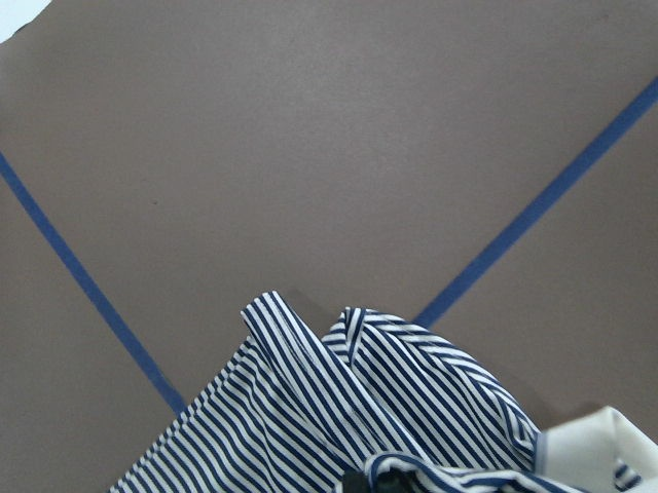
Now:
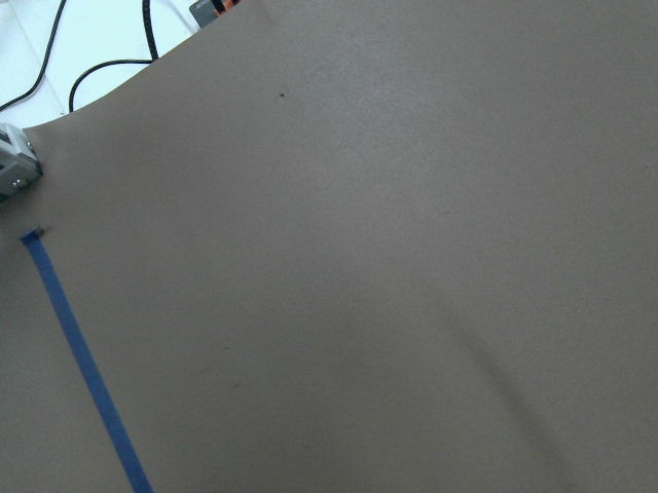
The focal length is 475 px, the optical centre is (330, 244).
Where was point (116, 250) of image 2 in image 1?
[50, 132]
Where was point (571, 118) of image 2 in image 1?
out of view
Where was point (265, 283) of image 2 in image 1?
[166, 127]
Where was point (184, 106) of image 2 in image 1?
[88, 17]
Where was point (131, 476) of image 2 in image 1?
[84, 289]
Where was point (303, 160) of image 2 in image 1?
[183, 33]
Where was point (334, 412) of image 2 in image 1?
[229, 202]
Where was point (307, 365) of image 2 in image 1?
[205, 175]
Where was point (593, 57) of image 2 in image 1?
out of view
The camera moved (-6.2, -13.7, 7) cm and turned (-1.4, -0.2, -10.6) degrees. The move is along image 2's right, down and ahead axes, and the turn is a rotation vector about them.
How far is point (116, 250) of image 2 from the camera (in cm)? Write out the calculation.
In image 1: (50, 132)
Lens distortion: small
Without the rotation = (50, 132) rotated by (1.4, 0.2, 10.6) degrees = (77, 70)
Parallax in y = 70 - 250 = -180 px
Pixels from centre = 70 - 244 = -174 px
Depth = (focal length * move down - pixels from centre * move ahead) / parallax = (475 * (-13.7) - (-174) * 7) / (-180) = (-6507.5 - (-1218)) / (-180) = -5289.5 / (-180) = 29.4 cm
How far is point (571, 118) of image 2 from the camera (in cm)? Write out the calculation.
In image 1: out of view, so can't triangulate
Depth ~ 26.6 cm
